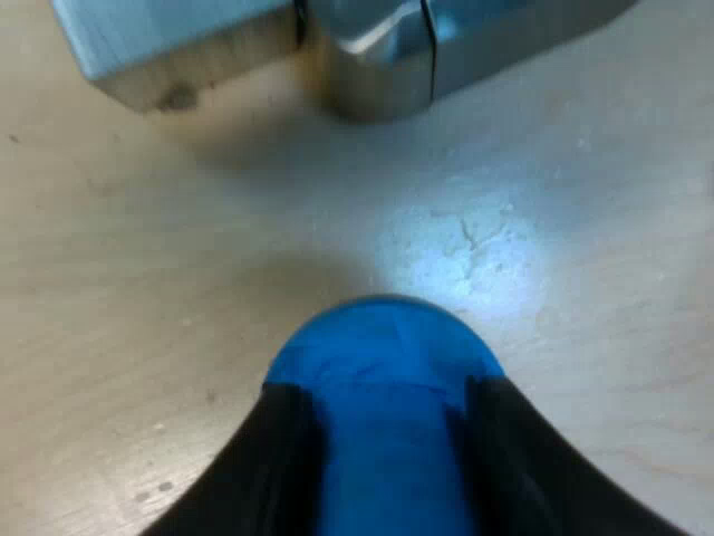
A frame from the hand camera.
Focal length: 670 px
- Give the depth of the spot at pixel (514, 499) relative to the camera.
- 9.0 centimeters
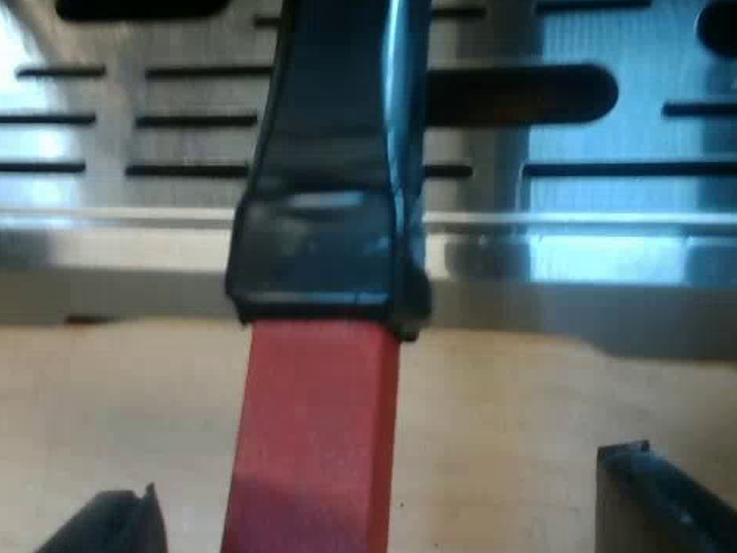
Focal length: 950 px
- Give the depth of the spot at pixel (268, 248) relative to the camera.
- 13.3 centimeters
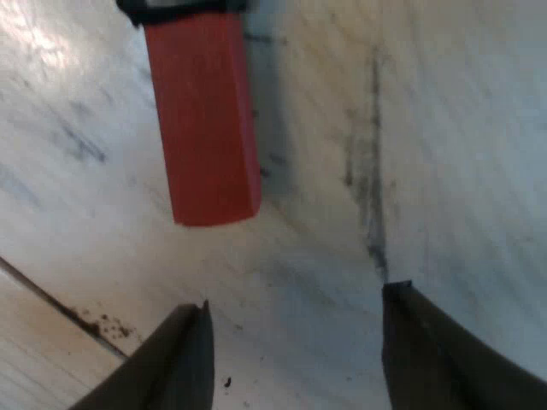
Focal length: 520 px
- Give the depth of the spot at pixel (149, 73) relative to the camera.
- 13.8 centimeters
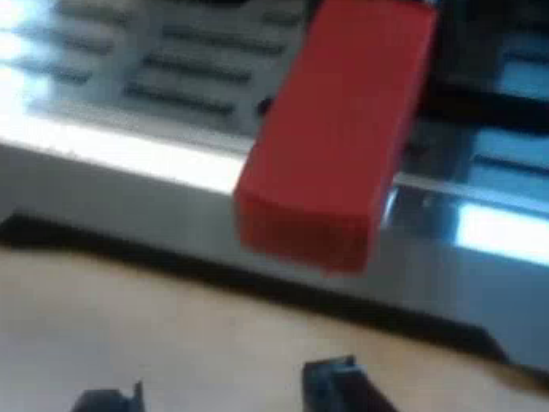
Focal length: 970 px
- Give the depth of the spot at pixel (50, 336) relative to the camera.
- 31.1 centimeters
